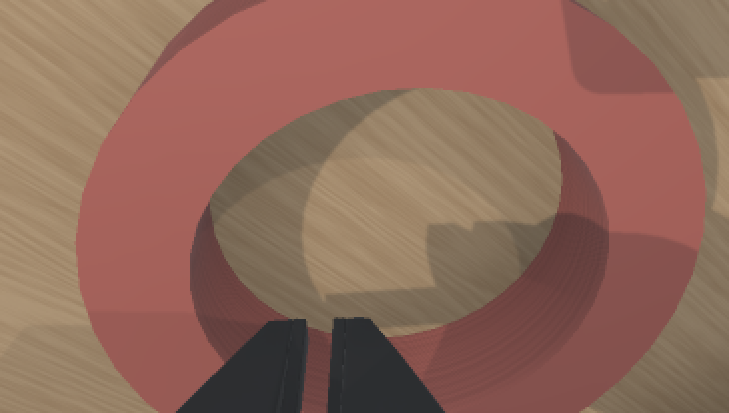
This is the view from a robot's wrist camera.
please estimate depth for the spot at pixel x=714, y=226
Measure in centimeters.
14.2 centimetres.

Find the distance between the spot at pixel x=396, y=260 and the camera. Measure in centimeters.
14.0 centimetres.

Estimate the camera's range to the spot at pixel x=472, y=318. Measure in centimeters.
15.0 centimetres.

If I drew a straight line from the spot at pixel x=156, y=190 to the spot at pixel x=396, y=260, how long would it be, in centimeters?
6.0 centimetres.

So how far away from us is the spot at pixel x=650, y=20 in this picture, in centimeters?
11.2 centimetres.

Tell me the distance from the camera to the spot at pixel x=156, y=190. Measure in centimeters.
9.8 centimetres.

